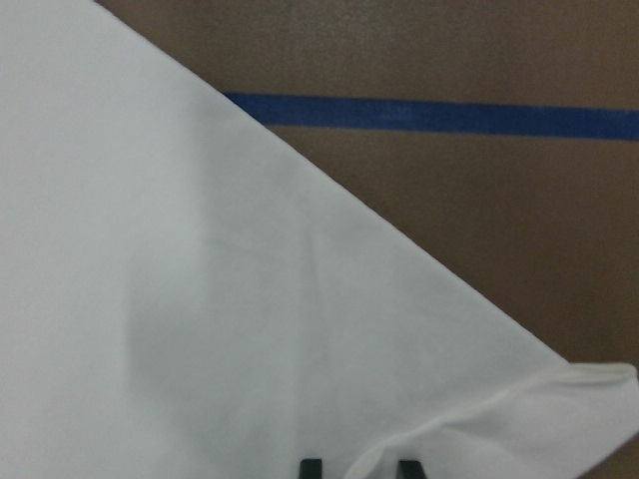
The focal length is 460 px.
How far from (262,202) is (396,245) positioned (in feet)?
0.15

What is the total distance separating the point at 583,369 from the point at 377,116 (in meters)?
0.11

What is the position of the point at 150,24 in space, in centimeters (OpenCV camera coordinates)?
(-5.6, -7.0, 15.2)

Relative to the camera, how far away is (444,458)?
0.15 m

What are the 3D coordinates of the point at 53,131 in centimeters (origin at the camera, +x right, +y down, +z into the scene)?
(-8.8, -3.5, 15.2)

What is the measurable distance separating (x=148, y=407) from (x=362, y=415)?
7.2 centimetres

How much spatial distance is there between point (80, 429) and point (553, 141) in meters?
0.18

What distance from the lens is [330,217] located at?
15.4 cm

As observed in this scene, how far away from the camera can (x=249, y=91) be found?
0.501 feet

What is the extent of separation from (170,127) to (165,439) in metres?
0.10

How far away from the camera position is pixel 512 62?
15.4 centimetres

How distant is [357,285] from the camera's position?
0.507 feet

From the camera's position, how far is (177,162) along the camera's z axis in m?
0.15

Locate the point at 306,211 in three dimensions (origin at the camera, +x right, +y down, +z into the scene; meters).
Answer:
(-0.005, -0.009, 0.154)

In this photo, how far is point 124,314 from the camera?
0.503 feet

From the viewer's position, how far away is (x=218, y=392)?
0.506 ft

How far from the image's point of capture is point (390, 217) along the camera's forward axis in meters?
0.15

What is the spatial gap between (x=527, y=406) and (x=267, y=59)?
0.15 metres
